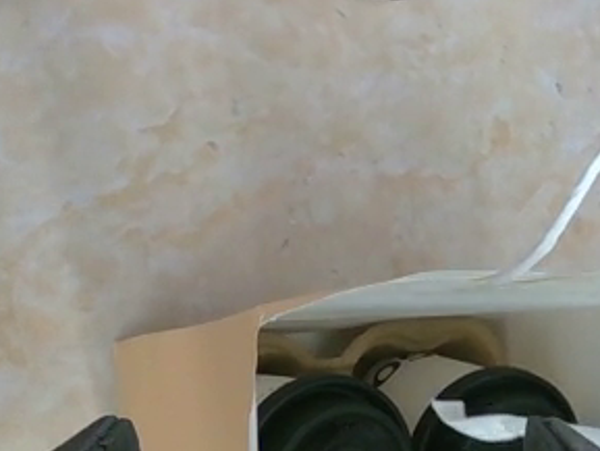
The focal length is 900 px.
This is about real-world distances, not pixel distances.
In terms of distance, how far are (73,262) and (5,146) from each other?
69mm

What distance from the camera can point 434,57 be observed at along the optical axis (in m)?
0.574

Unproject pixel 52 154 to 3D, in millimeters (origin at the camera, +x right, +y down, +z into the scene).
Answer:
(-130, -36, 485)

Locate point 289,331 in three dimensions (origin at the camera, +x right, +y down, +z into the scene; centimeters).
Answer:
(-0.5, 5.6, 47.1)

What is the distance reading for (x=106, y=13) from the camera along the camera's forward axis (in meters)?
0.506

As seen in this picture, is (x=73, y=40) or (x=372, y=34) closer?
(x=73, y=40)

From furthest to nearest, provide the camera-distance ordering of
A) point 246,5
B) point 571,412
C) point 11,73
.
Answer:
point 246,5
point 11,73
point 571,412

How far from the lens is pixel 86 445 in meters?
0.125

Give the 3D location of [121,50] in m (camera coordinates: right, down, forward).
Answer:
(-0.097, -0.094, 0.506)

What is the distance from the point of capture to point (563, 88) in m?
0.604

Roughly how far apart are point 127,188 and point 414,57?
198 millimetres

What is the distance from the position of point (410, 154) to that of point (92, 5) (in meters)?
0.203

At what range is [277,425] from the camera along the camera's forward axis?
1.163 feet

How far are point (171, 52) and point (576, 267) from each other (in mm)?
292

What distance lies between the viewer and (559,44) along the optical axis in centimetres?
60.8

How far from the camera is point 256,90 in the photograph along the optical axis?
52.9 cm

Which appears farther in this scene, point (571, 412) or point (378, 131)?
point (378, 131)

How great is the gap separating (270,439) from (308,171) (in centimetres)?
21.7

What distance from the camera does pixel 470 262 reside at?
56.3 centimetres

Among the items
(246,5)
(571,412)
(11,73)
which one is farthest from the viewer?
(246,5)

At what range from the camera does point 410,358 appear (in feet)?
1.574

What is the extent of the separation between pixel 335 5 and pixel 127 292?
0.213 metres

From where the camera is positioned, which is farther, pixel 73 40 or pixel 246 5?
pixel 246 5
